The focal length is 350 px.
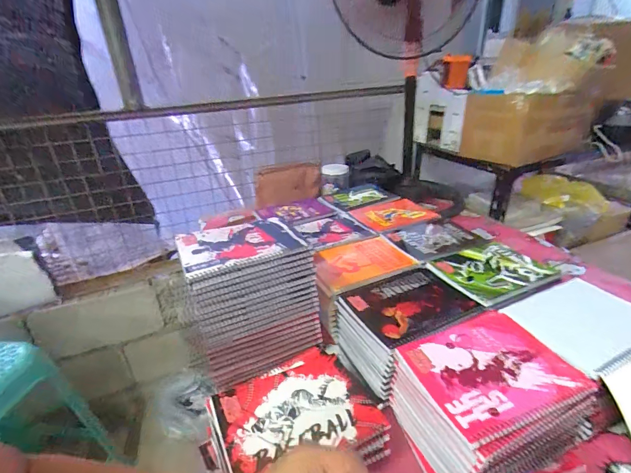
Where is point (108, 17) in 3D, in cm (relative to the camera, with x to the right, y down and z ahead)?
(-61.1, -64.5, 102.9)

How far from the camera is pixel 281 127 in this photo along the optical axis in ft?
4.213

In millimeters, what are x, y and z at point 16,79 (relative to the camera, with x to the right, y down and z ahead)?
(-871, -458, 1018)

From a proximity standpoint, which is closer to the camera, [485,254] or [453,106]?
[485,254]

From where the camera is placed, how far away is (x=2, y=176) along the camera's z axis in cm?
102.7

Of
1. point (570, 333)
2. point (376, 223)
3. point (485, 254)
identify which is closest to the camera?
point (570, 333)

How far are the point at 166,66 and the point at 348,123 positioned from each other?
3.860ft

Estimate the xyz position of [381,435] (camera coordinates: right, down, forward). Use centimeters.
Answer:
(8.5, 25.7, 45.1)

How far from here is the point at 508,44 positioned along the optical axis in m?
1.059

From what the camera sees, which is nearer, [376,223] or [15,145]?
[376,223]

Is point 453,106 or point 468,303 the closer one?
point 468,303

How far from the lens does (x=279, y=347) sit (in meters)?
0.618

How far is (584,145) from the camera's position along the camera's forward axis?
1.196m

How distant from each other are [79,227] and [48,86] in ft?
1.433

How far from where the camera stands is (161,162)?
1.173 metres

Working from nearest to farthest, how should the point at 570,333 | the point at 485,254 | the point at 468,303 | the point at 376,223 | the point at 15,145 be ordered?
the point at 570,333, the point at 468,303, the point at 485,254, the point at 376,223, the point at 15,145

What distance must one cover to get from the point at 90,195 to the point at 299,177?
27.53 inches

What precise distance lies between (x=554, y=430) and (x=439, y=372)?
144 mm

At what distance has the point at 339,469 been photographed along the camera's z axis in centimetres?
28.4

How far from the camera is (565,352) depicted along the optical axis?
47.8 cm

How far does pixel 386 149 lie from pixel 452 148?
0.970 ft

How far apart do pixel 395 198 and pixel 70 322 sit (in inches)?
45.74

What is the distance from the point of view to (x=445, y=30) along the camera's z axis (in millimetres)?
910
